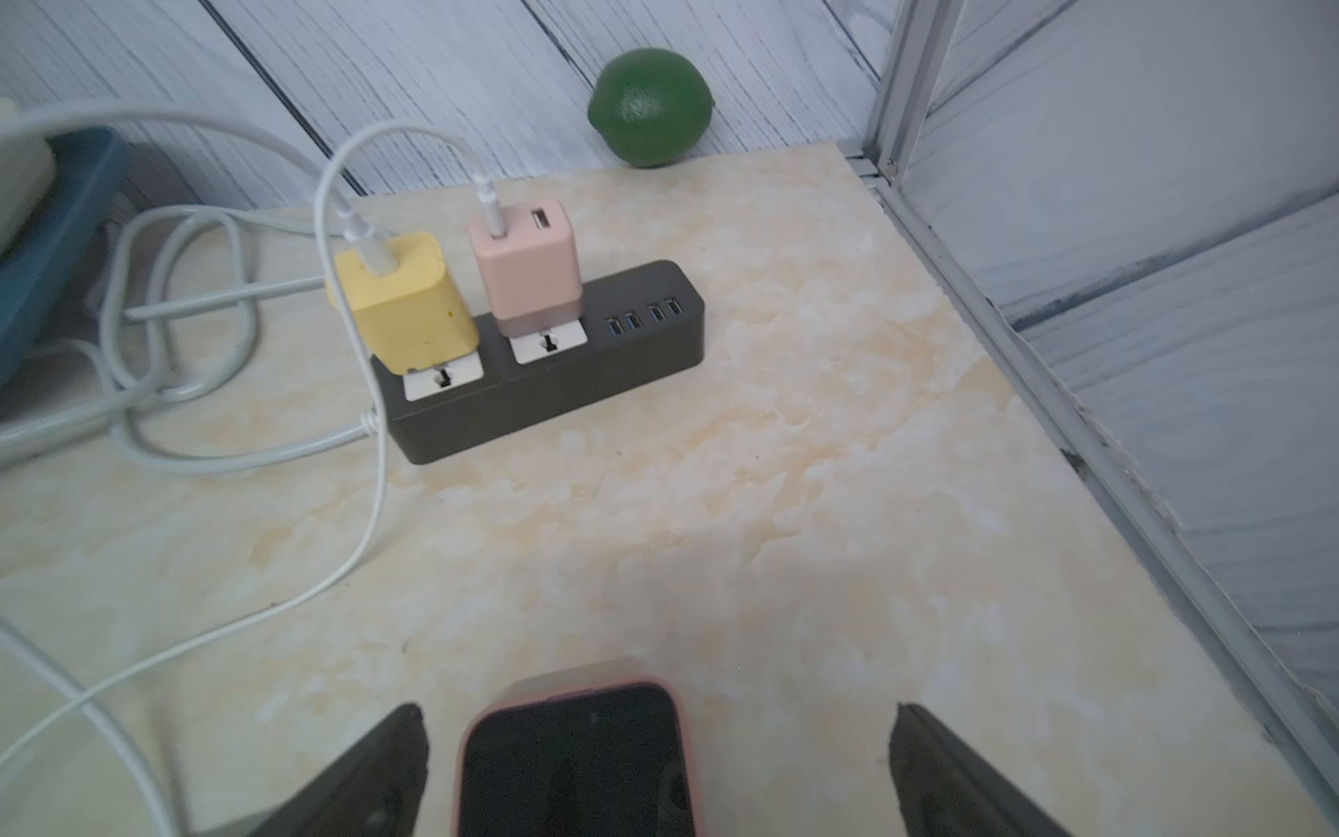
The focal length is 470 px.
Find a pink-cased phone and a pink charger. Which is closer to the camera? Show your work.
Pink-cased phone: pixel (572, 762), depth ≈ 14.5 cm
Pink charger: pixel (525, 271), depth ≈ 18.6 cm
Compare the depths: 14.5 < 18.6
Answer: pink-cased phone
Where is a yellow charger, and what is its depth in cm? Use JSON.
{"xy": [403, 303], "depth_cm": 16.7}
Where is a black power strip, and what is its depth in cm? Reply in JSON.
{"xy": [580, 363], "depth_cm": 20.9}
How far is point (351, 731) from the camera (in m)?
0.158
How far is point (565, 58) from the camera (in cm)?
31.3
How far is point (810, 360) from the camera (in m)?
0.245
